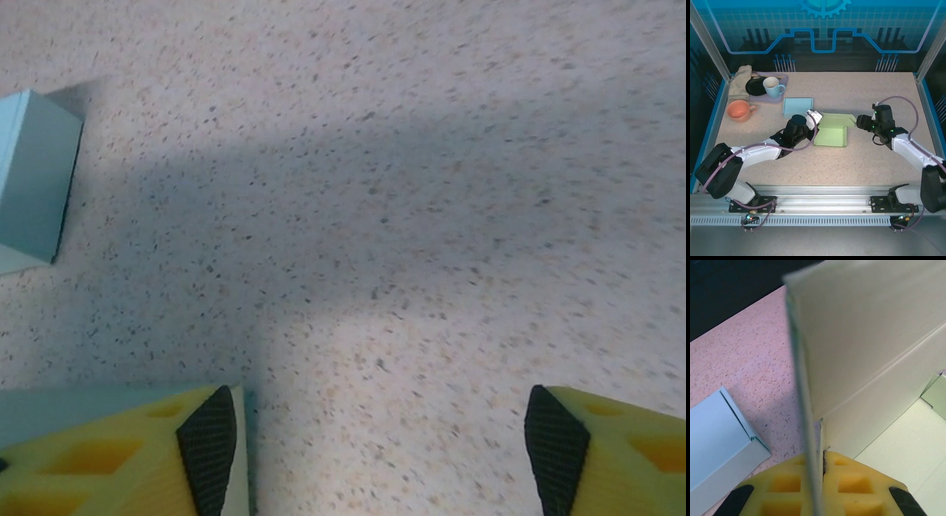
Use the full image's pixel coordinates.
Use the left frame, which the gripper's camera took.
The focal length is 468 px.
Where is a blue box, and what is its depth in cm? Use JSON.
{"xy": [32, 178], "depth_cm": 29.1}
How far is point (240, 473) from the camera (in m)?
0.209
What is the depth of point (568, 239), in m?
0.198
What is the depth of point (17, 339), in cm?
29.2
